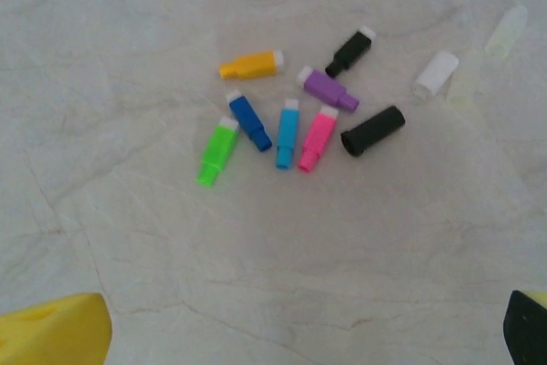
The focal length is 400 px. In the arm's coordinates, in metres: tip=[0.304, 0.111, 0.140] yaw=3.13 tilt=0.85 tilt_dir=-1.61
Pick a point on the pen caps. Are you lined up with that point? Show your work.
Pen caps: pixel (287, 132)
Where the gripper would land if lowered vertically: (300, 322)
Offset right in the image ≈ -0.006 m
Offset up in the image ≈ 0.103 m
Image right, in the arm's axes = (cos(yaw), sin(yaw)) = (cos(3.13), sin(3.13)) = (-1.000, 0.012)
Image up, in the arm's axes = (-sin(yaw), cos(yaw)) = (-0.012, -1.000)
Move = offset right × image right + offset up × image up = -0.006 × (-1.000, 0.012) + 0.103 × (-0.012, -1.000) = (0.005, -0.103) m
Goal = tip + move = (0.304, 0.111) + (0.005, -0.103) = (0.309, 0.008) m
Length of the move = √(0.005² + (-0.103)²) = 0.103 m
Lined up (within 0.02 m)? 0.103 ≥ 0.02, so no
